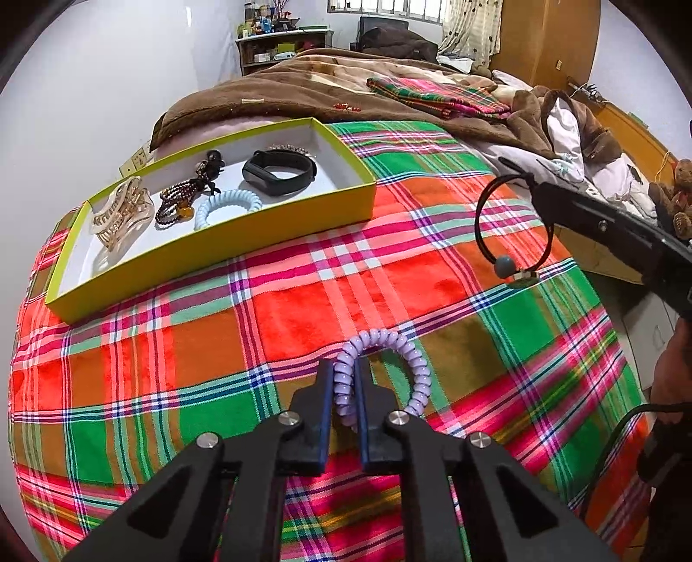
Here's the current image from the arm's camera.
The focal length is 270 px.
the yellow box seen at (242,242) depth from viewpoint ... 16.2 cm.
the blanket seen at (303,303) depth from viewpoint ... 15.3 cm.
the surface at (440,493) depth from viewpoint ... 4.7 cm.
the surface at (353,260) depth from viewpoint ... 17.1 cm.
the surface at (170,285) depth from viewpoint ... 15.6 cm.
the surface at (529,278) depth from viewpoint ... 11.8 cm.
